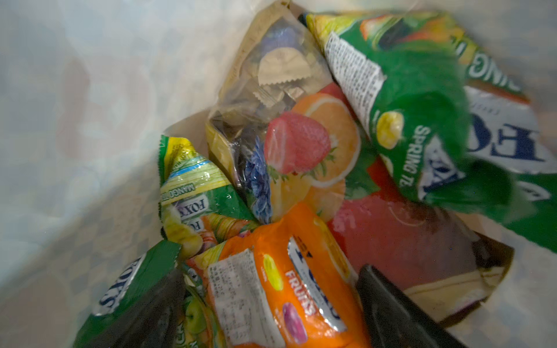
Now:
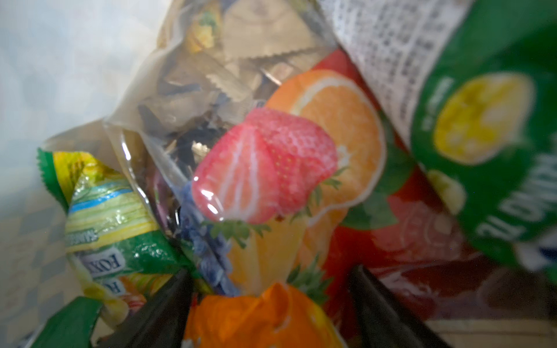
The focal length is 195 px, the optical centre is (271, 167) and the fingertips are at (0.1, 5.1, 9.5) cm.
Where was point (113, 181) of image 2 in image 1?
[201, 155]
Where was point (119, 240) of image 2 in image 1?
[207, 190]
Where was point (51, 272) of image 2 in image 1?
[146, 222]
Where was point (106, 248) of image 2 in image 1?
[199, 194]
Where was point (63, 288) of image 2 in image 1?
[148, 236]
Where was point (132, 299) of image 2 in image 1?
[206, 234]
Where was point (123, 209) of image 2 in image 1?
[208, 172]
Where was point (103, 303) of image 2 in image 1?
[183, 242]
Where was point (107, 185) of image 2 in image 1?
[198, 157]
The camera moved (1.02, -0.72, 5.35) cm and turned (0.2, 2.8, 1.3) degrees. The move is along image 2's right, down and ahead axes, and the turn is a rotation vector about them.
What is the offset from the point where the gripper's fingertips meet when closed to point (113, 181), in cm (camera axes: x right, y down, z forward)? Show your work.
Same point in image 1: (201, 155)
Lens distortion: small
With the camera's turn undone = (201, 155) rotated by (-0.2, -2.8, -1.3) degrees = (190, 157)
Shift in x = 190 − 113 = 77 px
Pixels from centre = 190 − 271 = -81 px
Depth = (focal length × move right − pixels from centre × move ahead) ÷ shift = (195 × 1.02 − (-81) × 5.35) ÷ 77 = (198.9 − (-433.35)) ÷ 77 = 632.25 ÷ 77 = 8.2 cm
Right of the camera = (x − centre x) × depth ÷ focal length = (113 − 271) × 8.2 ÷ 195 = -6.6 cm
Down from the camera = (y − centre y) × depth ÷ focal length = (181 − 167) × 8.2 ÷ 195 = 0.6 cm
Offset = (right, down, depth) − fingertips = (-6.6, 0.6, 8.2) − (0.1, 5.1, 9.5) = (-6.7, -4.5, -1.3) cm
Between the fingers? no
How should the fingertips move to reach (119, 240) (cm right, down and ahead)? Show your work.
Same point in image 1: (207, 190)
Lens distortion: small
With the camera's turn undone = (207, 190) rotated by (-0.2, -2.8, -1.3) degrees = (197, 193)
Shift in x = 197 − 119 = 78 px
Pixels from centre = 197 − 271 = -74 px
Depth = (focal length × move right − pixels from centre × move ahead) ÷ shift = (195 × 1.02 − (-74) × 5.35) ÷ 78 = (198.9 − (-395.9)) ÷ 78 = 594.8 ÷ 78 = 7.6 cm
Right of the camera ≈ -5.9 cm
Down from the camera ≈ 2.7 cm
Offset = (right, down, depth) − fingertips = (-5.9, 2.7, 7.6) − (0.1, 5.1, 9.5) = (-6.0, -2.4, -1.9) cm
Between the fingers? no
